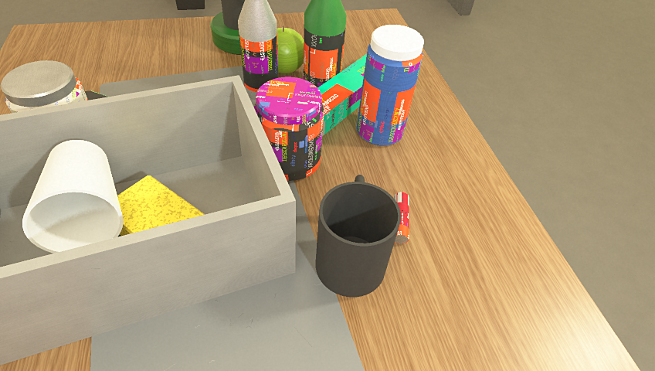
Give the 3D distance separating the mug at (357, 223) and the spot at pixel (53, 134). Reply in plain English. The distance is about 33.5 centimetres.
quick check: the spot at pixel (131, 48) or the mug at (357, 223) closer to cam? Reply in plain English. The mug at (357, 223) is in front.
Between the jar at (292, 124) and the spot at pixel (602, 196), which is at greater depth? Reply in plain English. The spot at pixel (602, 196) lies farther out.
